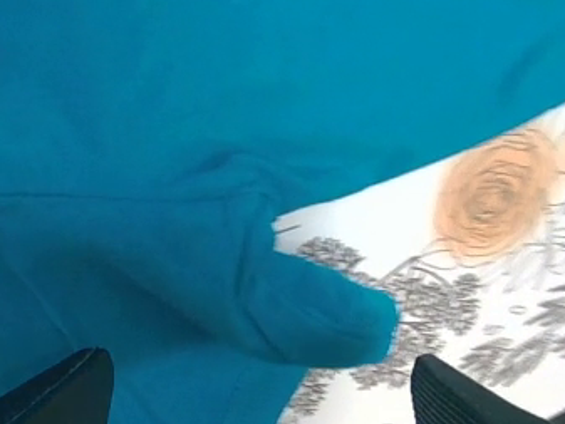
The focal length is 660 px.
<question>How far from the camera would you say the spot at pixel (441, 399) is?</question>
<answer>approximately 120 millimetres</answer>
<question>How far is the spot at pixel (324, 294) away from the spot at pixel (165, 79)?</question>
<answer>approximately 66 millimetres</answer>
<question>Tell me the distance between the camera and the spot at pixel (165, 212).</question>
<answer>approximately 149 millimetres</answer>
<question>Estimate how far from the lens the spot at pixel (351, 195) is.</question>
<answer>approximately 172 millimetres</answer>
